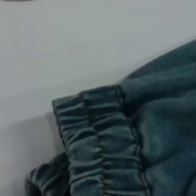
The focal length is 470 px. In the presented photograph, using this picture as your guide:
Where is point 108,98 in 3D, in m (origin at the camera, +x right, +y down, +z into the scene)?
(0.006, 0.000, 0.264)

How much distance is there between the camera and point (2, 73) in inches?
13.02

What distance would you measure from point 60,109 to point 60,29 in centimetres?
11.3

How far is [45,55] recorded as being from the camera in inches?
13.52

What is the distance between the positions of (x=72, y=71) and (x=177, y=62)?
7.2 cm

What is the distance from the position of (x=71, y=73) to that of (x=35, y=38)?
0.145 feet

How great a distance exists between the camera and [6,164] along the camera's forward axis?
289 millimetres

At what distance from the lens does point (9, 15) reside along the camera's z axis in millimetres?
366

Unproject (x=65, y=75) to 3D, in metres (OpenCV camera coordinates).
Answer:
(-0.023, -0.016, 0.333)

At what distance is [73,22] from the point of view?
1.199 feet

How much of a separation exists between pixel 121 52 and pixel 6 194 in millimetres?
137

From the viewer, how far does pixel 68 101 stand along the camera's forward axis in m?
0.265

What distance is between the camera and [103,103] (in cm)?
26.3

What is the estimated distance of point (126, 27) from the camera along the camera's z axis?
1.198 feet

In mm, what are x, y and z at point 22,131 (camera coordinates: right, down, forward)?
(-49, 22, 303)

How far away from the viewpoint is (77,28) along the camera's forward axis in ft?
1.185
